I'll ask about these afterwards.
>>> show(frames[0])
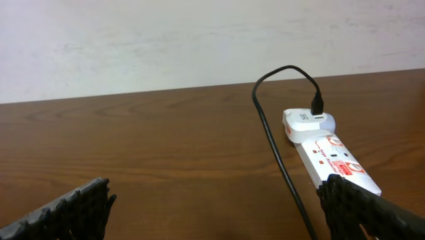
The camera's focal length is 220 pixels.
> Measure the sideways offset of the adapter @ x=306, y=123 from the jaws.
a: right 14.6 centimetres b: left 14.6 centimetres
a
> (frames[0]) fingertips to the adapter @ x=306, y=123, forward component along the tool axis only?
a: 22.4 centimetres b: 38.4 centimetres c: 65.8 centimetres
a
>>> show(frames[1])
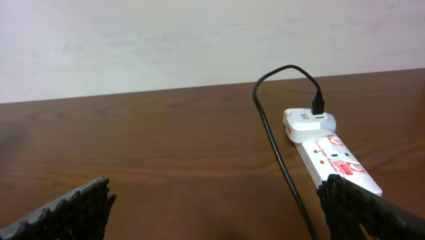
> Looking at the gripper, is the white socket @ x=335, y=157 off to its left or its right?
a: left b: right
b
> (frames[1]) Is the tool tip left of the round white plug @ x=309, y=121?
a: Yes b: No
a
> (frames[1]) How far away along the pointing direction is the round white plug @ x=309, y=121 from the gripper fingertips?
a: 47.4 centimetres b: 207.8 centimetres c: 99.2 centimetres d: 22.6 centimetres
d
